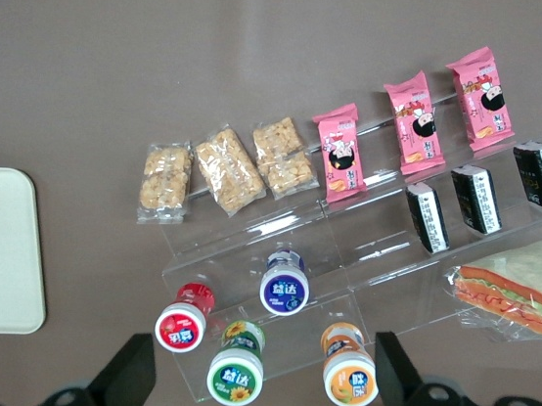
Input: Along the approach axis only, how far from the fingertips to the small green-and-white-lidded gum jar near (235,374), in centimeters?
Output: 19.5 centimeters
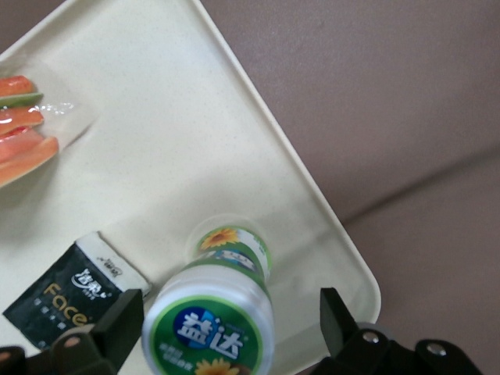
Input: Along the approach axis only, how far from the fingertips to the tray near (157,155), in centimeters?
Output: 4.1 centimeters
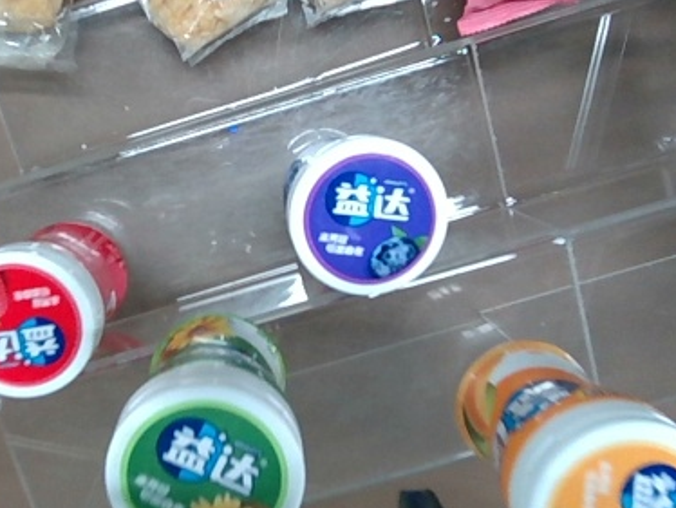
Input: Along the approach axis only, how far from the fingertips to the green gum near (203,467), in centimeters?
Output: 3.1 centimeters
